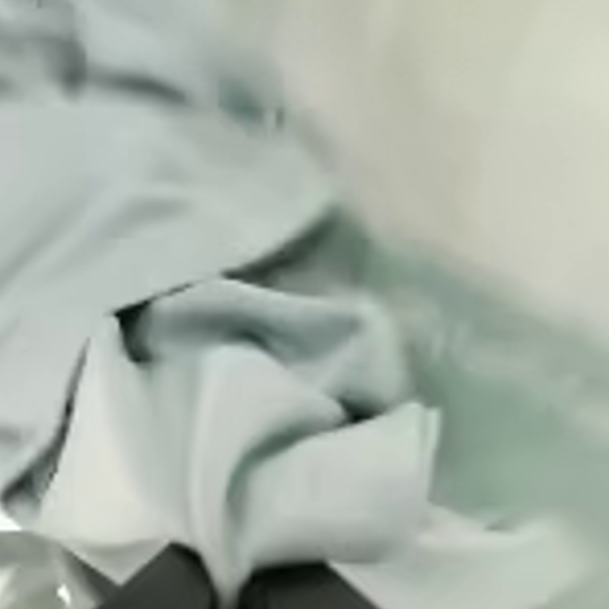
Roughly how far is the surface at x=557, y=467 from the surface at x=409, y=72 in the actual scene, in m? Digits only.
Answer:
0.124
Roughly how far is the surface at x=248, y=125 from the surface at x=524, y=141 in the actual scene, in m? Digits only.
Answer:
0.094
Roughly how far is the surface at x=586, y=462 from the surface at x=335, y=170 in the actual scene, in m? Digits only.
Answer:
0.117
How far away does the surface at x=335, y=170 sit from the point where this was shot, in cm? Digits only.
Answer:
30.5
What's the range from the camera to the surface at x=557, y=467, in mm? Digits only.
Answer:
280
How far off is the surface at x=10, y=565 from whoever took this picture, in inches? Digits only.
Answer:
13.5
